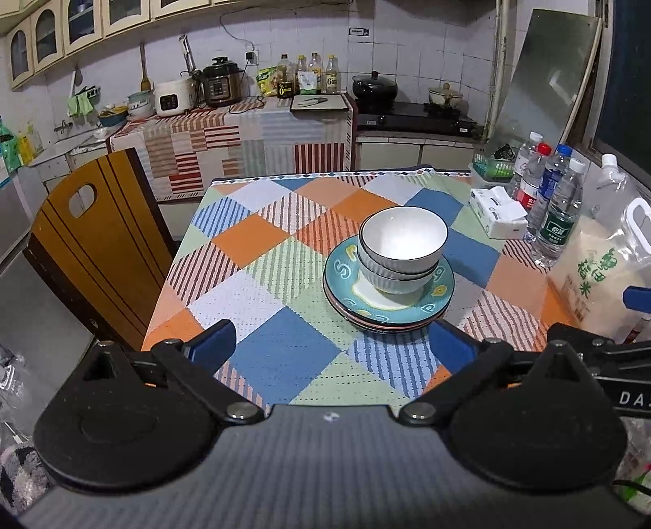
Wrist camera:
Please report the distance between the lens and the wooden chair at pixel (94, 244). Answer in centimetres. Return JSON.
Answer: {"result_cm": 50.1}
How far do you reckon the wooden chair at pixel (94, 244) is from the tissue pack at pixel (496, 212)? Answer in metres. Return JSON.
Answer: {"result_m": 0.846}
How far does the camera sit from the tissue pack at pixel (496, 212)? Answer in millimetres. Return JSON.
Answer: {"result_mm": 561}
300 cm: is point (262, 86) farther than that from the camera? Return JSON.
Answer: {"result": false}
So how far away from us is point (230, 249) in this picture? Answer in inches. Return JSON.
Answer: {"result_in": 22.1}
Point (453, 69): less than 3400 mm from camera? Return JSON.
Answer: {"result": true}
